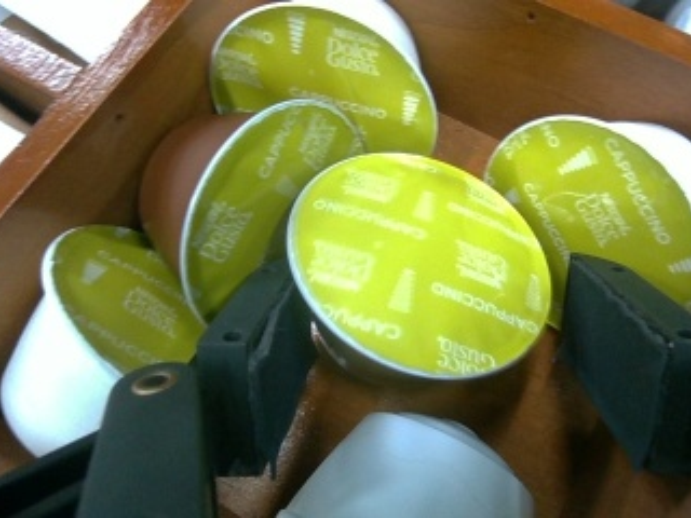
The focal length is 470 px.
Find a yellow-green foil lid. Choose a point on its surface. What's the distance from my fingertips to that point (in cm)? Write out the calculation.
Where the fingertips would meet: pixel (433, 290), depth ≈ 11.4 cm
Yellow-green foil lid: pixel (417, 257), depth ≈ 8.0 cm
Ahead = object depth - fingertip depth = 8.0 - 11.4 = -3.4 cm
Right of the fingertips ≈ -0.5 cm
Down from the fingertips ≈ -0.8 cm
Distance = √(ahead² + right² + down²) = √((-3.4)² + (-0.5)² + (-0.8)²) = 3.5 cm
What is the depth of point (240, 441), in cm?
6.7
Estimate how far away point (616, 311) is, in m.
0.074
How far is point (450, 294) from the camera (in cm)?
7.8
